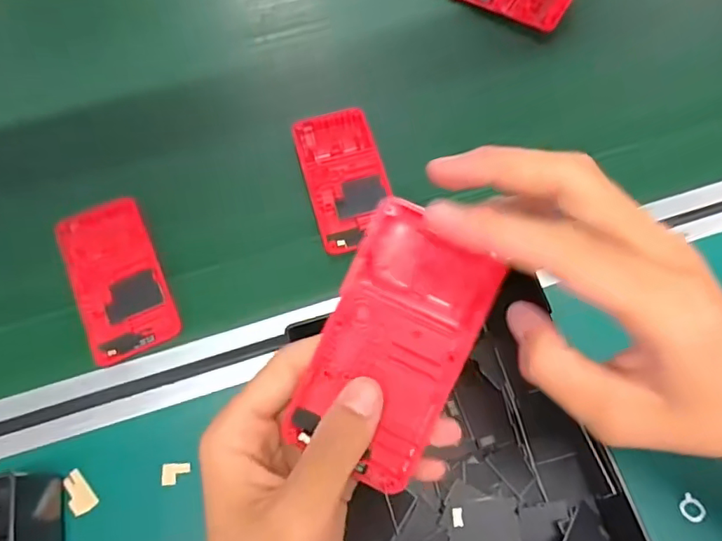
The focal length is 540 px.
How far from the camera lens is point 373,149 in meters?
0.435

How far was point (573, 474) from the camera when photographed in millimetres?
325

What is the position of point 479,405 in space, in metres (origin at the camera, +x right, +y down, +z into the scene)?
(0.076, 0.086, 0.342)

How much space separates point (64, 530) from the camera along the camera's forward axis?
33.5 centimetres

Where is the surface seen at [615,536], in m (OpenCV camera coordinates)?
(0.152, 0.158, 0.320)

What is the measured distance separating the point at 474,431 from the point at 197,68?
0.946 metres

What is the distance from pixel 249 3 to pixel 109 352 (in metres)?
0.990

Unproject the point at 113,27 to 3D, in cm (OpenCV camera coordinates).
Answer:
(-42.6, -41.7, 92.3)

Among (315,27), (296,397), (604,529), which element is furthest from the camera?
(315,27)

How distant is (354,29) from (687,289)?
117.0cm

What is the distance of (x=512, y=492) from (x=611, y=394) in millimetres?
144

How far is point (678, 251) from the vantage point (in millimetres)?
200

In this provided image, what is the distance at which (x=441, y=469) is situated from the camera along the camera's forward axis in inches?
9.44

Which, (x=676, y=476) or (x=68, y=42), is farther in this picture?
(x=68, y=42)

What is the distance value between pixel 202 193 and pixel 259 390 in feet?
3.021

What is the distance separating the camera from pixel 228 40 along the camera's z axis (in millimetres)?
1068

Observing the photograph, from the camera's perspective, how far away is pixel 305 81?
129.5 centimetres

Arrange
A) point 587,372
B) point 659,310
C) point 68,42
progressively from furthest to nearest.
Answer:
point 68,42 > point 587,372 > point 659,310

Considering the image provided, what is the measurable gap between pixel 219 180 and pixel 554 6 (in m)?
0.792

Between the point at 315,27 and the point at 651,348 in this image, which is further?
the point at 315,27

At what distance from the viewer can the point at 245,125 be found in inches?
44.57

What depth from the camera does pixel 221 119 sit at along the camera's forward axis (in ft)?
3.599
